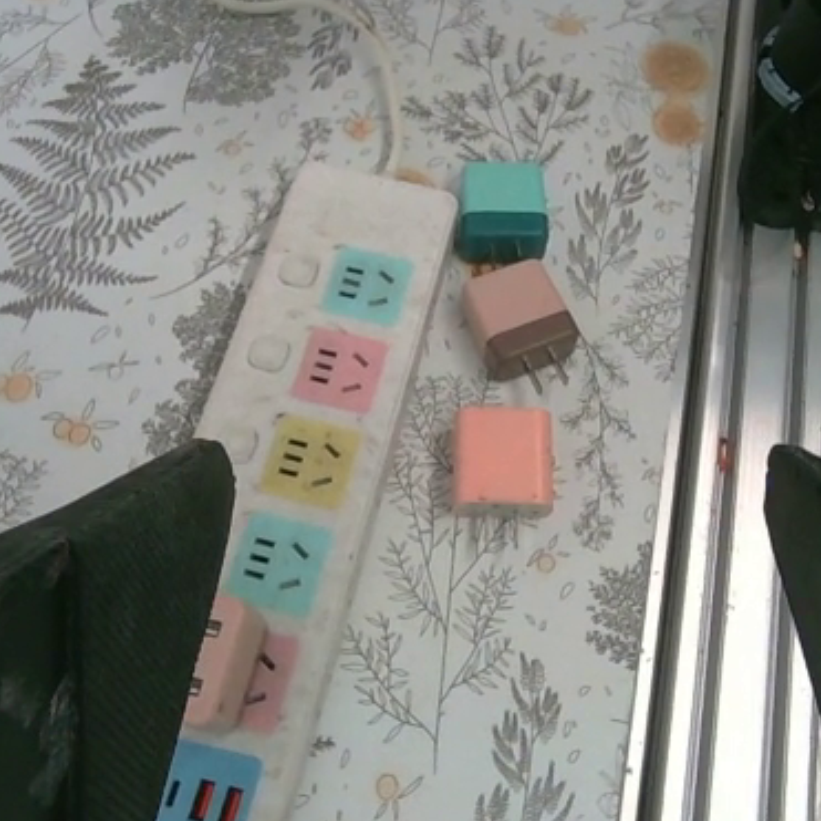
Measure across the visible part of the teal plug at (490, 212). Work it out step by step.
True size ≈ 4.0 cm
Opposite edges: (461, 212), (545, 212)
Size in pixels = 545 − 461 = 84 px
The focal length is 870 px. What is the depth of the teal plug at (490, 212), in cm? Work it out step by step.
Distance = focal length × true size ÷ size in pixels = 870 × 4.0 ÷ 84 = 41.4 cm
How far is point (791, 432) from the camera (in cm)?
40.8
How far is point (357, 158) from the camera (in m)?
0.451
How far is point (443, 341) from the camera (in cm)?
41.1
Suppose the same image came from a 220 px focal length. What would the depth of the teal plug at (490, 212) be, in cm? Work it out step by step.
Distance = focal length × true size ÷ size in pixels = 220 × 4.0 ÷ 84 = 10.5 cm
